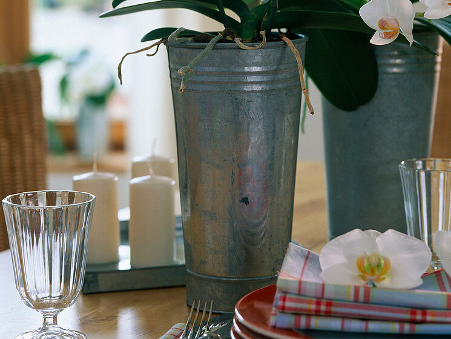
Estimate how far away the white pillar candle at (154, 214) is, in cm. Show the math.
Opposite edges: (152, 172), (152, 266)
Actual size ~ 10.0 cm
Size in the image = 266 - 172 = 94 px
Focal length ~ 1550 px
Distance from the camera = focal length * actual size / size in the image = 1550 * 10.0 / 94 = 164.9 cm
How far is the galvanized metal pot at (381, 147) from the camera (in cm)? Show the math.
Opposite edges: (381, 45), (381, 232)
Actual size ~ 20.5 cm
Size in the image = 232 - 45 = 187 px
Distance from the camera = focal length * actual size / size in the image = 1550 * 20.5 / 187 = 169.9 cm
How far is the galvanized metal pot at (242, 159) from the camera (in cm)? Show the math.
Opposite edges: (202, 43), (223, 311)
Actual size ~ 26.1 cm
Size in the image = sqrt((223 - 202)**2 + (311 - 43)**2) = 269 px
Distance from the camera = focal length * actual size / size in the image = 1550 * 26.1 / 269 = 150.4 cm
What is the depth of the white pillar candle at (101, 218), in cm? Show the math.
Opposite edges: (95, 155), (99, 264)
Actual size ~ 11.7 cm
Size in the image = sqrt((99 - 95)**2 + (264 - 155)**2) = 109 px
Distance from the camera = focal length * actual size / size in the image = 1550 * 11.7 / 109 = 166.4 cm
